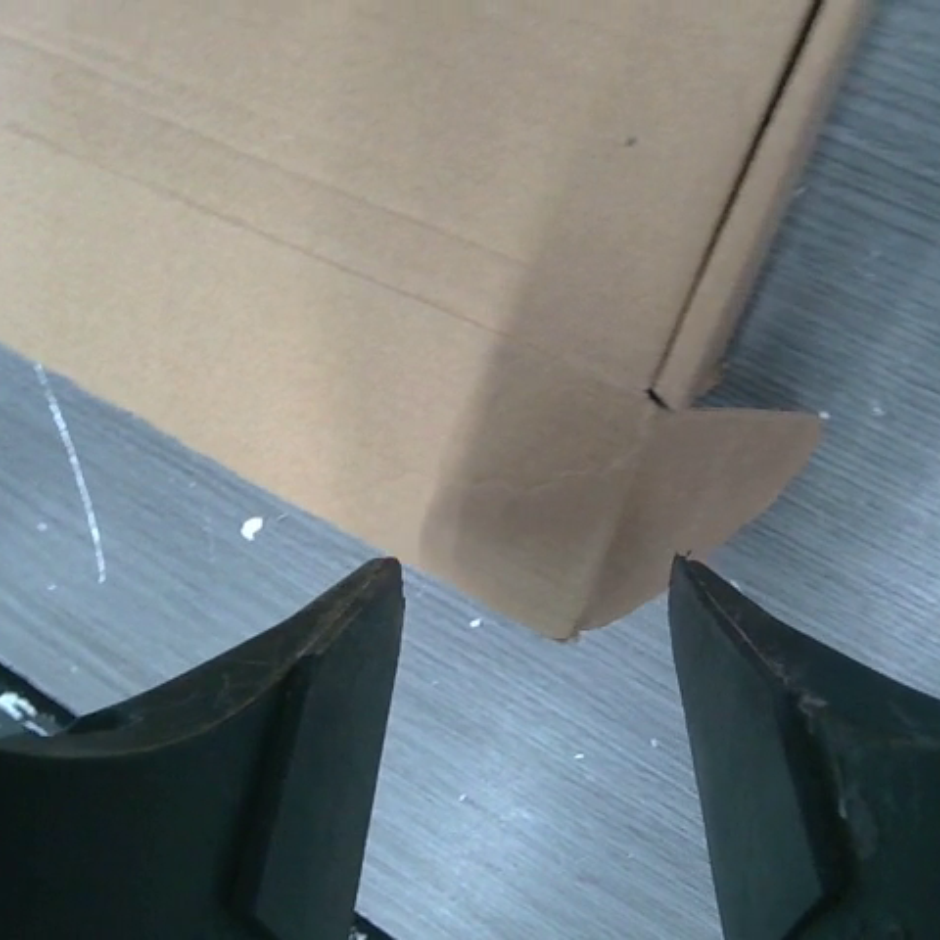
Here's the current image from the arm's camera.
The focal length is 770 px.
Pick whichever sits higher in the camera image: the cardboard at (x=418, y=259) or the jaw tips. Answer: The cardboard at (x=418, y=259)
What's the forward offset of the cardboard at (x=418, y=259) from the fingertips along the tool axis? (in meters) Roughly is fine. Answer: 0.04 meters
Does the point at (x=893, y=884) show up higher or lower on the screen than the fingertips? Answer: Lower
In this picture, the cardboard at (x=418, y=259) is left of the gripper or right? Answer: Left
